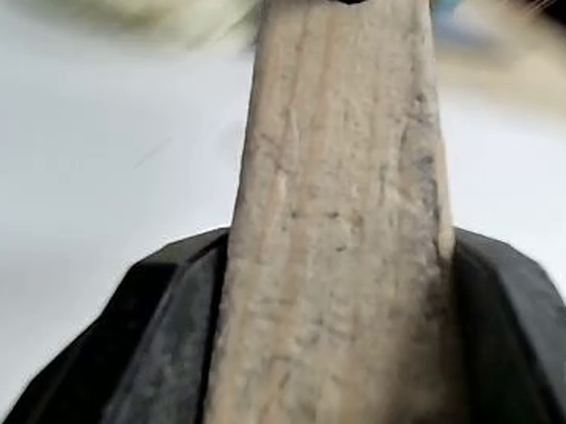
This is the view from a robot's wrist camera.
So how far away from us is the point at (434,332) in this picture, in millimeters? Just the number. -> 74
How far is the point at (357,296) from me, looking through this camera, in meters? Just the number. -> 0.077
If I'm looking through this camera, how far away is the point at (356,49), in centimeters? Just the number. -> 9.5
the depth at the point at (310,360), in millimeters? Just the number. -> 73
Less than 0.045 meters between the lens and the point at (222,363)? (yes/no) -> no
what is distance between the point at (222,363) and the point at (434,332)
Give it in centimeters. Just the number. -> 3.3
